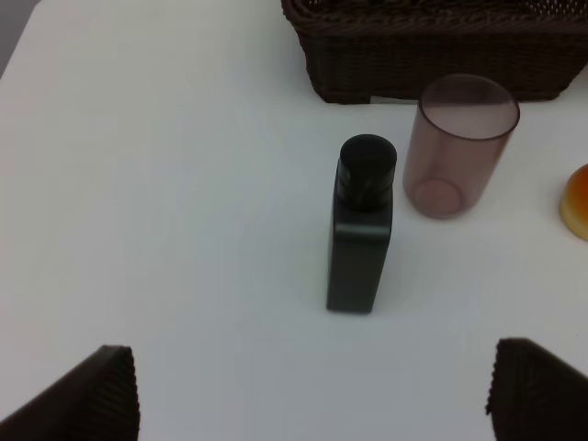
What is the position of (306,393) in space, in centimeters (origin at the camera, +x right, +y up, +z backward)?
(0.5, -10.7, -35.1)

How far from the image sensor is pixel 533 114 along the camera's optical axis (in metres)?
0.505

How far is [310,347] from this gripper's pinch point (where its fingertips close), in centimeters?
25.2

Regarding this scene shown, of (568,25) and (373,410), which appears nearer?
(373,410)

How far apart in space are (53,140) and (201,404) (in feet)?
0.885

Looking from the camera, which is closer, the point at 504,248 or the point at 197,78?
the point at 504,248

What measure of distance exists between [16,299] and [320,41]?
29.2 cm

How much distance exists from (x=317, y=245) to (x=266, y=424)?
0.136 meters

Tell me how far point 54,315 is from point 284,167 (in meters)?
0.206

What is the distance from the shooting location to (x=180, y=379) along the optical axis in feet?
1.166

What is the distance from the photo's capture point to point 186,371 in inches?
14.13

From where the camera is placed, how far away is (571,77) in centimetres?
48.0

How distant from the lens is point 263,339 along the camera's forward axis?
1.224 ft

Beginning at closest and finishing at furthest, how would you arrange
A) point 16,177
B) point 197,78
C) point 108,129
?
point 16,177 → point 108,129 → point 197,78

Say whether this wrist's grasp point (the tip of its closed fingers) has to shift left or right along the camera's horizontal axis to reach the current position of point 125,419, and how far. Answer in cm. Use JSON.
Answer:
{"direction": "left", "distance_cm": 3.8}

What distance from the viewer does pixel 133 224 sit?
16.83 inches

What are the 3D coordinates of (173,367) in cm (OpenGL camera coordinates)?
(-8.0, -9.3, -36.0)

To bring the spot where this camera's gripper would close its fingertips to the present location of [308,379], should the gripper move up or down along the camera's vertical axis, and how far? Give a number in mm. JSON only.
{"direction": "down", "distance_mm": 70}

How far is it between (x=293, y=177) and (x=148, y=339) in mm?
173

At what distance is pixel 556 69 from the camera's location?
469 millimetres

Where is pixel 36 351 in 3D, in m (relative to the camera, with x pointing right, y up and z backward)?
(-0.170, -0.083, -0.365)

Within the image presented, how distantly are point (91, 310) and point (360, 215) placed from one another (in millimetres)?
200

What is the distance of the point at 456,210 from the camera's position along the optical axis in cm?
42.5

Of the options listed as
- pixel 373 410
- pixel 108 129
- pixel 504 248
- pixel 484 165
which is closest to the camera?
pixel 373 410

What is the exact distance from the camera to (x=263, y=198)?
44.5 centimetres

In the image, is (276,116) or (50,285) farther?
(276,116)

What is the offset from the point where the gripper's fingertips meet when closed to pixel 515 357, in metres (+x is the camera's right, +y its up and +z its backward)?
(0.039, 0.004, 0.014)
